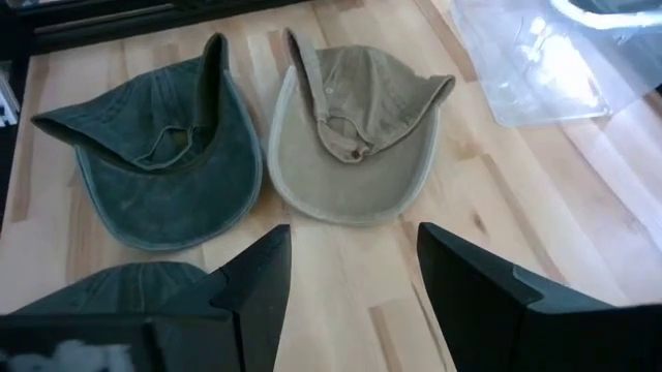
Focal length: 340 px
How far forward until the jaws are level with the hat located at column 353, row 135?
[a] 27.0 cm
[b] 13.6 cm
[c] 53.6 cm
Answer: [a] 27.0 cm
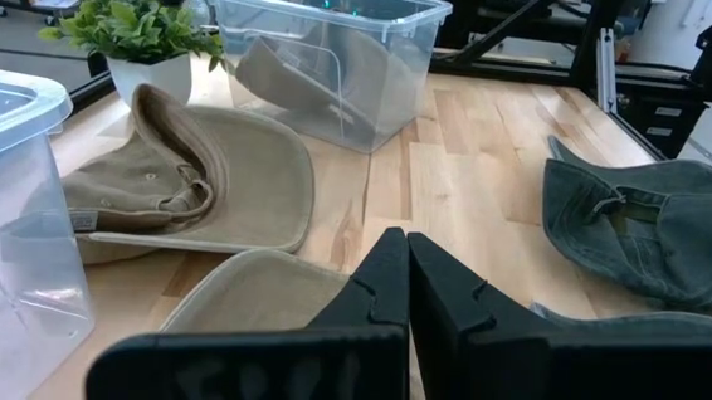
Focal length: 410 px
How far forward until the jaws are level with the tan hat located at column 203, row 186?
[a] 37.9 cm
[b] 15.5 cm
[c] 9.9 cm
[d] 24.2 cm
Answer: [d] 24.2 cm
